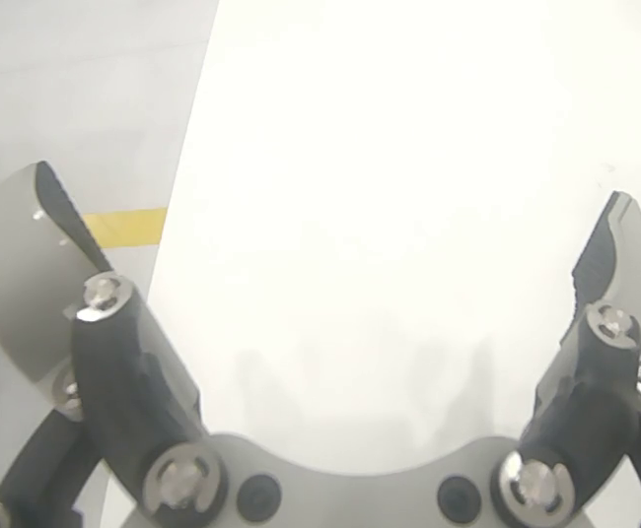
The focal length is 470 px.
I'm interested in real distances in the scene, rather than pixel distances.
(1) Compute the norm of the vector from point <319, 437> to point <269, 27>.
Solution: roughly 0.343 m
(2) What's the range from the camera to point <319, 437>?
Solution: roughly 0.259 m
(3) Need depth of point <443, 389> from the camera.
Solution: roughly 0.253 m
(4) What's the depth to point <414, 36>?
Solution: roughly 0.364 m
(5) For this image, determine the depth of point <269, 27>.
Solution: roughly 0.410 m
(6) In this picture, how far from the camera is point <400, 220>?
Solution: roughly 0.298 m
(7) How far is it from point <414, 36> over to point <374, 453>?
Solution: roughly 0.307 m
